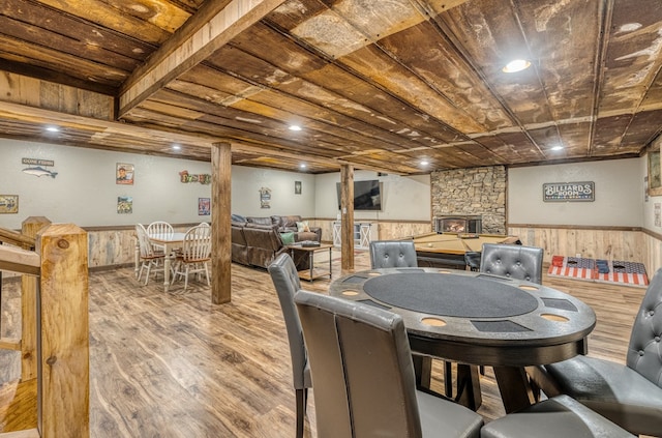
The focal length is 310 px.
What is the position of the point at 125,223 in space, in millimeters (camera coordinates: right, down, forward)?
(-4134, 83, 6328)

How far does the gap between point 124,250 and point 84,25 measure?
543 cm

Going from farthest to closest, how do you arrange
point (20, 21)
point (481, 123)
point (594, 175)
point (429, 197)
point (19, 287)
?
point (429, 197) > point (594, 175) > point (19, 287) > point (481, 123) > point (20, 21)

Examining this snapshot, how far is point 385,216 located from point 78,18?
8.07 m

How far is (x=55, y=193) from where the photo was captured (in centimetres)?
550

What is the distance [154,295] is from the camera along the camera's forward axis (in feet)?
14.8

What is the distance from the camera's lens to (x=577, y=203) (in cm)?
645

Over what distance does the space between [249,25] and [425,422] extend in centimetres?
193

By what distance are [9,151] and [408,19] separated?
259 inches

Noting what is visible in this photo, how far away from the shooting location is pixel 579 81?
92.9 inches

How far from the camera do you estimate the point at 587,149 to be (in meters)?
5.34

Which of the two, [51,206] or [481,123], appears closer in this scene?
[481,123]

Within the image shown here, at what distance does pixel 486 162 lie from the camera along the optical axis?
6.71 meters

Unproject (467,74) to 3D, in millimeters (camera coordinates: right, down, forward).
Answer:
(964, -1027, 2229)

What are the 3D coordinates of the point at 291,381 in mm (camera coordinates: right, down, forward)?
(-296, 1208, 2338)

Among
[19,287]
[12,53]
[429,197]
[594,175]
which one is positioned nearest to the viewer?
[12,53]

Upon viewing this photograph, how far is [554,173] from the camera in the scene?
21.9 ft

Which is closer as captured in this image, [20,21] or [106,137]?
[20,21]

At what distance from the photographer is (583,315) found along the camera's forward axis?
4.91ft

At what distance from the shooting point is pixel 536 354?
1234 millimetres

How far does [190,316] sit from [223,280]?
1.96 ft

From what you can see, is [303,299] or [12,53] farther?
[12,53]

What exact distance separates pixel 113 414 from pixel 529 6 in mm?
3236
